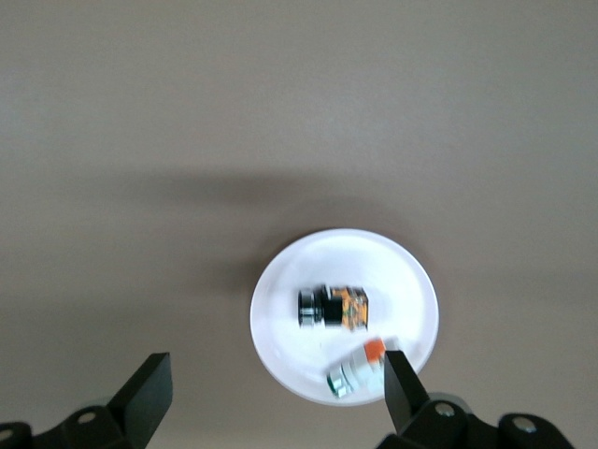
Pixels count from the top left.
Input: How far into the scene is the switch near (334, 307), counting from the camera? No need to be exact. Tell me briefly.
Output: Somewhere near 34 centimetres.
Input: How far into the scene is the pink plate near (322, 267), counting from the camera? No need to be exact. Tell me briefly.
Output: Somewhere near 36 centimetres.
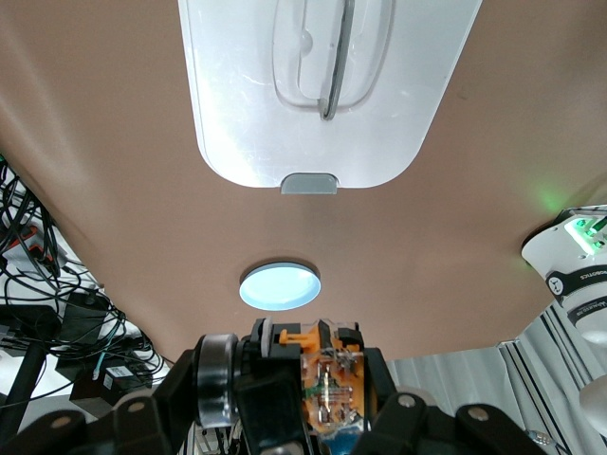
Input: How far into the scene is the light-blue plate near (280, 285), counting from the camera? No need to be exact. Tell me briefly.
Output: Somewhere near 83 centimetres.
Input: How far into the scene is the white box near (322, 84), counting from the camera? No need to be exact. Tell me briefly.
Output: Somewhere near 33 centimetres.
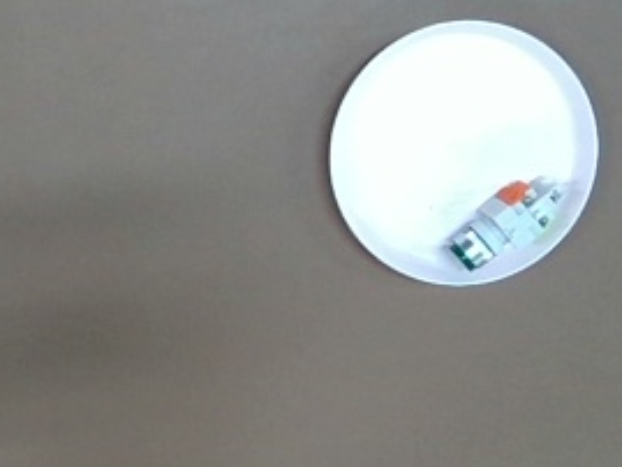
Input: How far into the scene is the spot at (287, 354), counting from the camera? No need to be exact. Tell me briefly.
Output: Somewhere near 67 centimetres.
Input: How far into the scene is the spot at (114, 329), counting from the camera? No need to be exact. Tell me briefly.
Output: Somewhere near 65 centimetres.
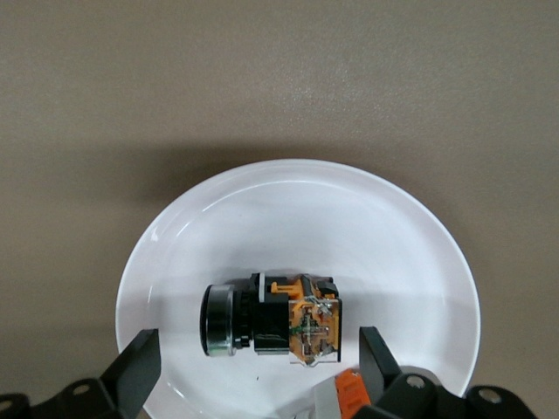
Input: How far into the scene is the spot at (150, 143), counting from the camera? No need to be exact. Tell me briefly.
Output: Somewhere near 17 centimetres.
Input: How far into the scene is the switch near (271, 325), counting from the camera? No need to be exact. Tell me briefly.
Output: Somewhere near 16 centimetres.
